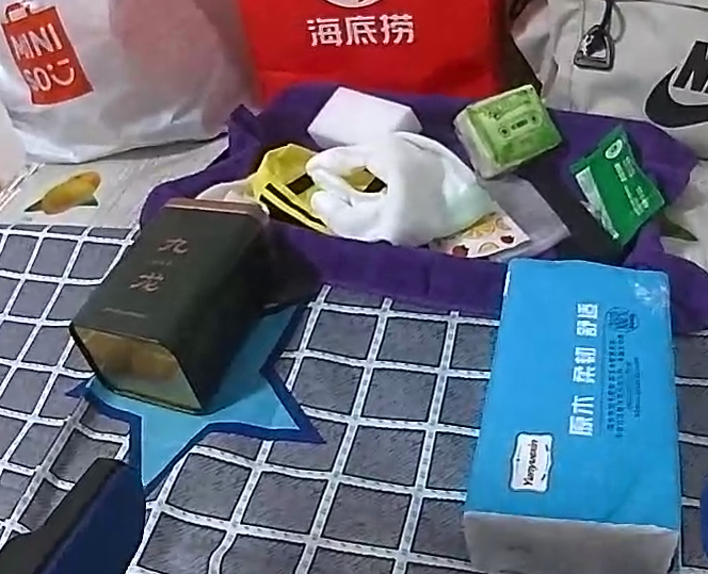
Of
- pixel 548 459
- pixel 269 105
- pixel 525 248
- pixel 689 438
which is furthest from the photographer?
pixel 269 105

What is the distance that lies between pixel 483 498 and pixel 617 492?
5.3 cm

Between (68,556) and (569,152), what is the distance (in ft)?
1.612

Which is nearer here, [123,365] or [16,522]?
[16,522]

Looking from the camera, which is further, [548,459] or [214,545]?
[214,545]

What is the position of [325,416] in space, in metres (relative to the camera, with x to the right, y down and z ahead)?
(-0.016, 0.072, 0.357)

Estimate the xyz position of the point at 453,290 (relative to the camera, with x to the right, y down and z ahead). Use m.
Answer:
(0.060, 0.002, 0.392)

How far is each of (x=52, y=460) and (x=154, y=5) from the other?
390 millimetres

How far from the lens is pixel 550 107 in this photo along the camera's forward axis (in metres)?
0.536

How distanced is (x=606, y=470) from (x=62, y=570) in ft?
0.704

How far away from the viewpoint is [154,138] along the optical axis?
0.592 meters

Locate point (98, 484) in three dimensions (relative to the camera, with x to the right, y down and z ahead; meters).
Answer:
(-0.043, 0.033, 0.101)

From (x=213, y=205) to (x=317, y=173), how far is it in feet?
0.249

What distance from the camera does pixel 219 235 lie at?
1.279 ft

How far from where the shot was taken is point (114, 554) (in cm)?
9.9

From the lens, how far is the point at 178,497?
1.066 feet

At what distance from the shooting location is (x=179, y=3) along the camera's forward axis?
0.553 m

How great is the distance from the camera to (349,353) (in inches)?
15.29

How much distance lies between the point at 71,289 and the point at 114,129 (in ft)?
0.612

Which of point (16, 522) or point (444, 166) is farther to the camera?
point (444, 166)

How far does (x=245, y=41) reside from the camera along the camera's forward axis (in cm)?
62.4

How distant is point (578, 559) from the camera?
0.245m

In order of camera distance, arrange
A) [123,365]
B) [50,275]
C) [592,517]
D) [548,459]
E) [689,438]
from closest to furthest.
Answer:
1. [592,517]
2. [548,459]
3. [689,438]
4. [123,365]
5. [50,275]
